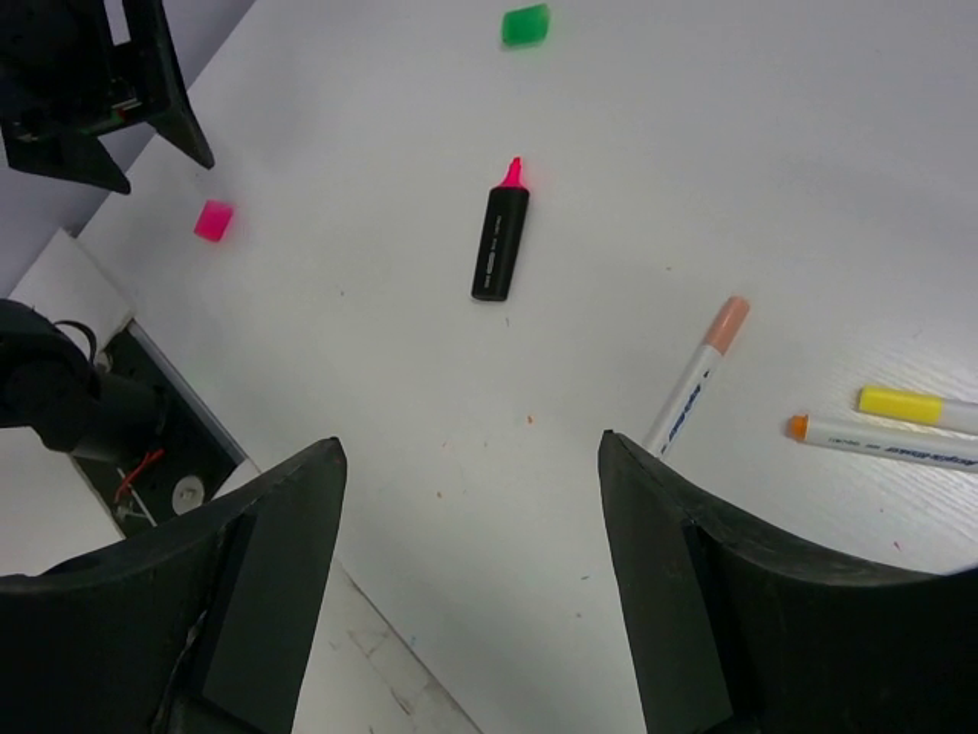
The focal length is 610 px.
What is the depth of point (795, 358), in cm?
30.0
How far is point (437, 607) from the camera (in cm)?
33.4
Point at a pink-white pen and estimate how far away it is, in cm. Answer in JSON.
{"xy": [728, 321], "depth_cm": 31.0}
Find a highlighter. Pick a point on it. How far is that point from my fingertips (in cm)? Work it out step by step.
Where the fingertips would meet: pixel (470, 449), depth ≈ 14.9 cm
Highlighter: pixel (508, 205), depth ≈ 38.0 cm
Ahead = object depth - fingertip depth = 38.0 - 14.9 = 23.1 cm
Right of the fingertips ≈ 1.5 cm
Down from the fingertips ≈ -12.3 cm
Distance = √(ahead² + right² + down²) = √(23.1² + 1.5² + (-12.3)²) = 26.2 cm
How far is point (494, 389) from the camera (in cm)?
36.1
